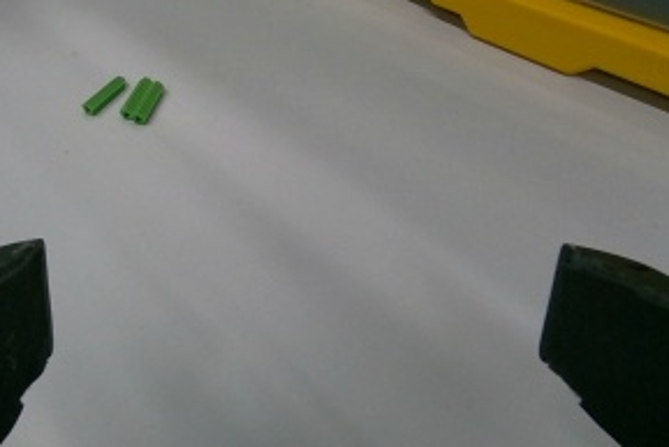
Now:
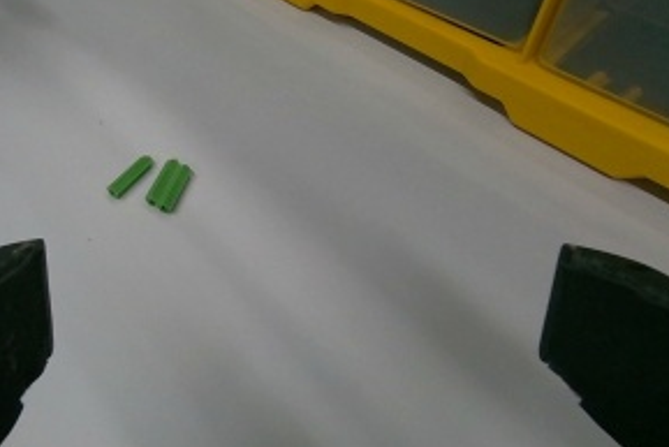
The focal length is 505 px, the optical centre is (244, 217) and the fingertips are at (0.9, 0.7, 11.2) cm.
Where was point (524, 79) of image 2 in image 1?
out of view
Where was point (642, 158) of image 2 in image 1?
[596, 51]
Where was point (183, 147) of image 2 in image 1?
[154, 67]
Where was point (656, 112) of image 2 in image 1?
[610, 6]
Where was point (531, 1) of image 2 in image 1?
out of view
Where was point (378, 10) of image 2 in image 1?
out of view
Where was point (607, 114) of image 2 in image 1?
[563, 11]
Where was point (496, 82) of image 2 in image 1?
out of view
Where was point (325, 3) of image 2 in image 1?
out of view
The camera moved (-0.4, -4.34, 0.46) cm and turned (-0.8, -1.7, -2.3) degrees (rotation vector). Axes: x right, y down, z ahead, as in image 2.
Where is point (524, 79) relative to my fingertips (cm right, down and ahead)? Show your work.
Same point in image 1: out of view, so can't triangulate
Estimated depth: about 22.1 cm
Right of the camera: about 12.4 cm
Down from the camera: about -6.1 cm
Offset = (right, down, depth) - fingertips = (12.4, -6.1, 22.1) - (0.9, 0.7, 11.2) = (11.5, -6.8, 10.9) cm
Between the fingers? no
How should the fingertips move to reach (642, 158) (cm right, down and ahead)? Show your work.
Same point in image 1: (596, 51)
Lens distortion: small
Without the rotation = (596, 51) rotated by (0.8, 1.7, 2.3) degrees = (627, 54)
Disparity in y = 54 - 158 = -104 px
Pixels from centre = 54 - 217 = -163 px
Depth = (focal length * move down - pixels from centre * move ahead) / disparity = (505 * (-4.34) - (-163) * 0.46) / (-104) = (-2191.7 - (-74.98)) / (-104) = -2116.72 / (-104) = 20.4 cm
Right of the camera: about 16.3 cm
Down from the camera: about -2.4 cm
Offset = (right, down, depth) - fingertips = (16.3, -2.4, 20.4) - (0.9, 0.7, 11.2) = (15.4, -3.1, 9.2) cm
Between the fingers? no
